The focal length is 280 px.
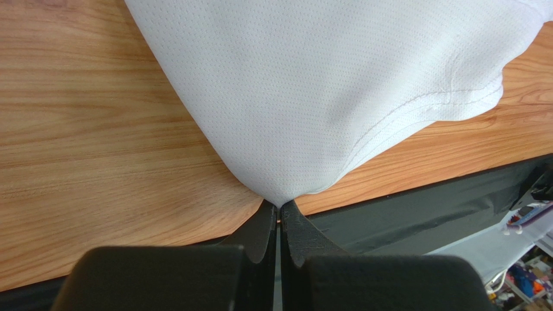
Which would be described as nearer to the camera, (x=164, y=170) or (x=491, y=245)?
(x=164, y=170)

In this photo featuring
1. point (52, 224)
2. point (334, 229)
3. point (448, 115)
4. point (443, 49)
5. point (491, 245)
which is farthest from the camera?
point (491, 245)

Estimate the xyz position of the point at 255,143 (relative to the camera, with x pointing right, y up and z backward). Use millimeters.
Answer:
(-11, 7, -123)

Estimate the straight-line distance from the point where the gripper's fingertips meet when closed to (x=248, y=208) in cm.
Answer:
1.9

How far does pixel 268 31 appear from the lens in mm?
98

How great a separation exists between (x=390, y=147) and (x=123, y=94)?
14.5 cm

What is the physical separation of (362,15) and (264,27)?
41 millimetres

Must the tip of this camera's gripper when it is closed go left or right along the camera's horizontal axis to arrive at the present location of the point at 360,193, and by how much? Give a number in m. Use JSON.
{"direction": "right", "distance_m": 0.055}

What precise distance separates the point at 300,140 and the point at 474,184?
0.224 metres

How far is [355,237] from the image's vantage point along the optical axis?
0.734ft

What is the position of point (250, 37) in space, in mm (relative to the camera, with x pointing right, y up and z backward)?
(-10, 42, -97)

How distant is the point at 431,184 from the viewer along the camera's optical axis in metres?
0.232

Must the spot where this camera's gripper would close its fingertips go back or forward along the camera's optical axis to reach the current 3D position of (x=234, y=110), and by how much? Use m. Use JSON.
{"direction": "back", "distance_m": 0.039}

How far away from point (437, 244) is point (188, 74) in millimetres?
337

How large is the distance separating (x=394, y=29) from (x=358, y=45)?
0.059 ft

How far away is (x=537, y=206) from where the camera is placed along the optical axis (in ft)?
1.397

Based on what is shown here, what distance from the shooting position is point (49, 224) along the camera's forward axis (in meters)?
0.107

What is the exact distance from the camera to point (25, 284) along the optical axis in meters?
0.120

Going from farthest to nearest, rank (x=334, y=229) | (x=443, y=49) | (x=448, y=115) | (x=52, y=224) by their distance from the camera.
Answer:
(x=334, y=229), (x=448, y=115), (x=443, y=49), (x=52, y=224)

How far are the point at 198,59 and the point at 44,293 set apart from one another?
0.126 meters

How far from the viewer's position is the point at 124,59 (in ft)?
0.279

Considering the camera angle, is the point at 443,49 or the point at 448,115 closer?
the point at 443,49

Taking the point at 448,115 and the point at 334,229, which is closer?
the point at 448,115

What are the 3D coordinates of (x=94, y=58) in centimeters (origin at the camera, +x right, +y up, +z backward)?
(-5.4, 2.9, -8.1)

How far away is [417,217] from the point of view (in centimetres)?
25.4

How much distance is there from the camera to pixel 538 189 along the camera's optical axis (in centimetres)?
32.9

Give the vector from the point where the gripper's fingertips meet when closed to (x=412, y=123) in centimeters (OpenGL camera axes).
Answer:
(7.6, 3.9, -1.0)
